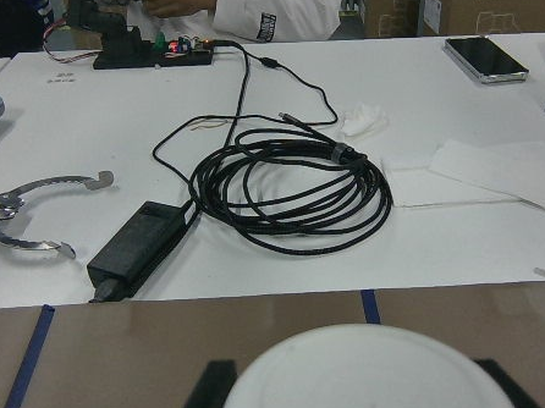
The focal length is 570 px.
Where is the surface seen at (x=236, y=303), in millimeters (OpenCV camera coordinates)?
(-27, 74, 429)

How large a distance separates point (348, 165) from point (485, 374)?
0.551 m

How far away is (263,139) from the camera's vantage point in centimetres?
76.0

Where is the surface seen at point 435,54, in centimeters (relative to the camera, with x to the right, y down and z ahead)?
(27.8, -25.5, 94.5)

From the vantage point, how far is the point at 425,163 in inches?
27.17

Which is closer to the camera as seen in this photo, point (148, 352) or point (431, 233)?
point (148, 352)

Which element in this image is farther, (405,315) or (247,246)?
(247,246)

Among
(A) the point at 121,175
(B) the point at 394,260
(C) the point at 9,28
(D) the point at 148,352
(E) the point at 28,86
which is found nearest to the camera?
(D) the point at 148,352

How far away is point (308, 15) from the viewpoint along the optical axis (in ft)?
3.859

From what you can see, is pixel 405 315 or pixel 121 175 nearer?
pixel 405 315

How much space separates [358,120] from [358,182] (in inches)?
6.23

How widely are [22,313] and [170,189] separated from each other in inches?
10.68

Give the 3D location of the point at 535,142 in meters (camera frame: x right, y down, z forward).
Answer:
(0.340, -0.080, 0.713)

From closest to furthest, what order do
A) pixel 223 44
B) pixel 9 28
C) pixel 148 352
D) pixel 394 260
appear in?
pixel 148 352, pixel 394 260, pixel 223 44, pixel 9 28

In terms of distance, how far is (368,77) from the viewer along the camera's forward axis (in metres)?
0.889

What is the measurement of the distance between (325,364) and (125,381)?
0.941ft

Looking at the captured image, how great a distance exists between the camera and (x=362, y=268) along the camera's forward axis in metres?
0.560

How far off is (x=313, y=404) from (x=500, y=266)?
18.83 inches

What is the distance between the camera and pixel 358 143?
73.4cm

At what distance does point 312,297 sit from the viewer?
428 millimetres

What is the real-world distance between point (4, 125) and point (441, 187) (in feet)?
1.998

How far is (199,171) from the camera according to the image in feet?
2.235

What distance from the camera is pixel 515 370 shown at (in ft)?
1.208
